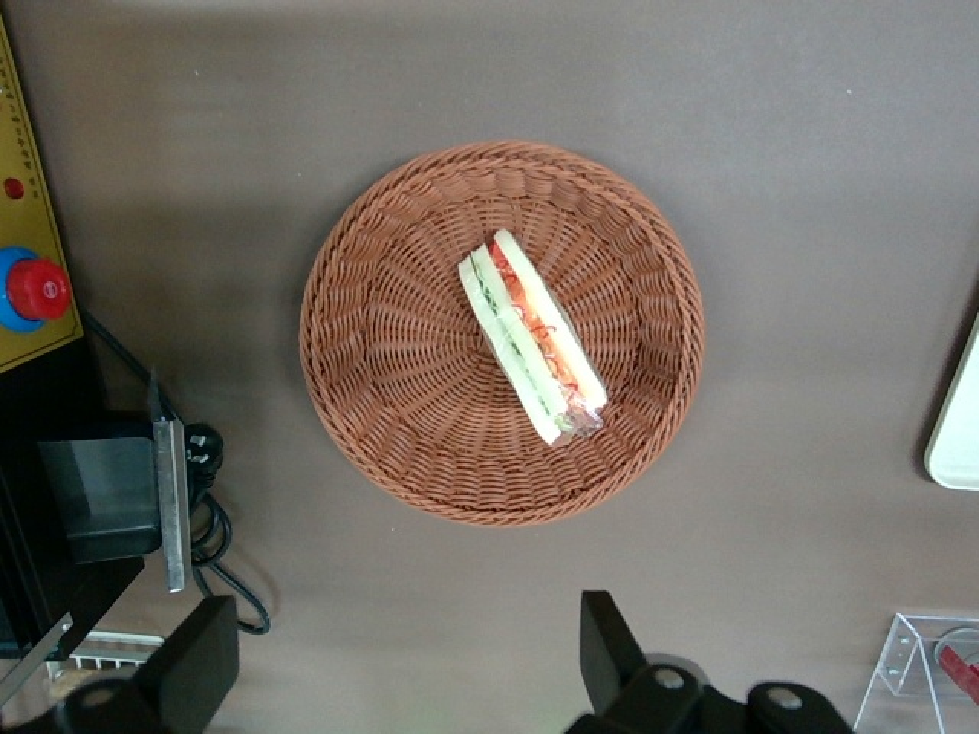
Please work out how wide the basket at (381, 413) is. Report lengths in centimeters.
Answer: 28.8 cm
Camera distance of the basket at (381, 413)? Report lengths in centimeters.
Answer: 48.7 cm
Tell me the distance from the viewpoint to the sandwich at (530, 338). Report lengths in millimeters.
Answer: 384 mm
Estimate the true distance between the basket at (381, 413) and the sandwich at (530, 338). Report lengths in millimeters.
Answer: 164 mm
